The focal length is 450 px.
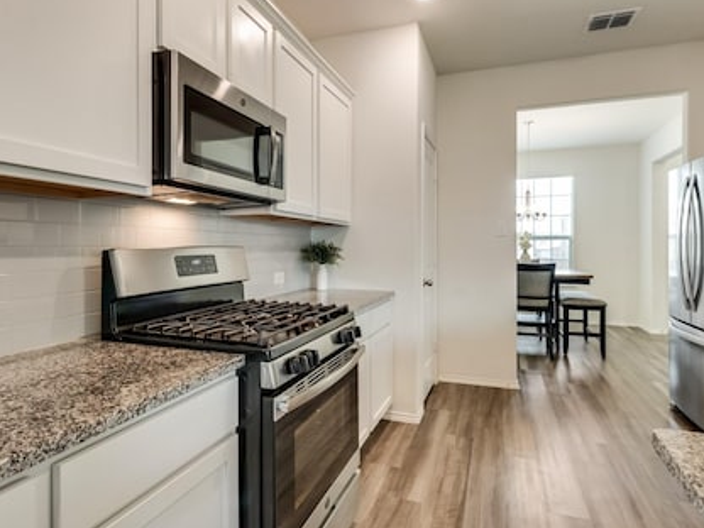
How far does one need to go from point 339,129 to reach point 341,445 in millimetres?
1966

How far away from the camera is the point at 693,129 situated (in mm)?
3386

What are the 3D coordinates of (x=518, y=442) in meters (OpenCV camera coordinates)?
(1.01, 1.08, 2.84)

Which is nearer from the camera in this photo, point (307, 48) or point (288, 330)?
point (288, 330)

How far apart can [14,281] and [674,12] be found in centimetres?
391

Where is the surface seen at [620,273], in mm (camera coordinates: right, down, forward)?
(3967, 117, 6808)

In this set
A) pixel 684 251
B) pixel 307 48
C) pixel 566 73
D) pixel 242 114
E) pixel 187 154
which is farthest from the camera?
pixel 566 73

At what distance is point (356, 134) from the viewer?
3.20m

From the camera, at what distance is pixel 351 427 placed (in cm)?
201

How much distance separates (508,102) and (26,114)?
12.1 ft

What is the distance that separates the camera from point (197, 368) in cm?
118

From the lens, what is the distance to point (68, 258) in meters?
1.43

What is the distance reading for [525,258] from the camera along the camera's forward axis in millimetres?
6208

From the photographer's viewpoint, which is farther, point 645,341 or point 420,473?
point 645,341

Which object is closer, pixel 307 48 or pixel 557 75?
pixel 307 48

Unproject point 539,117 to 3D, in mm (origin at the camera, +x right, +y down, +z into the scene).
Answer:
(2221, -1764, 5350)

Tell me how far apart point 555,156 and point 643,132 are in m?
1.25

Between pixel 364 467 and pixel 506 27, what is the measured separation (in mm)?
3028

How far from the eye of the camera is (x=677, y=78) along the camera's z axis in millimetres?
3421

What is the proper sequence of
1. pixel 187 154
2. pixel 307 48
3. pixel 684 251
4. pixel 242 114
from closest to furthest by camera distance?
pixel 187 154 → pixel 242 114 → pixel 307 48 → pixel 684 251

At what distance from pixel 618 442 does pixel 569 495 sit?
32.3 inches

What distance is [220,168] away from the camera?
1648 millimetres

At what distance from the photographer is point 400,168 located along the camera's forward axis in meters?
3.10
